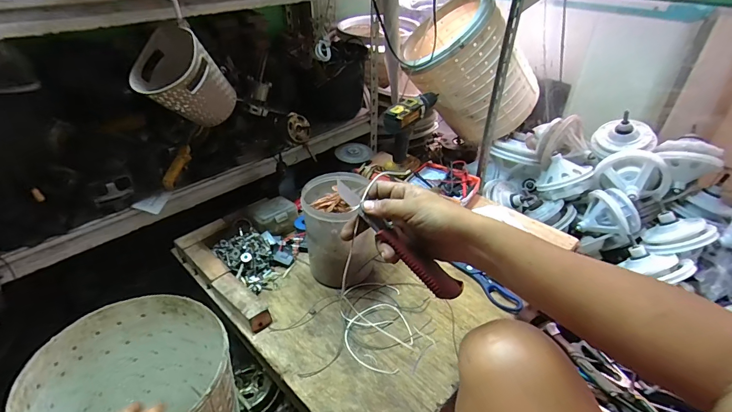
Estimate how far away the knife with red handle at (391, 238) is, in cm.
40.9
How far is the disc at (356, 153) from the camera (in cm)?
99.1
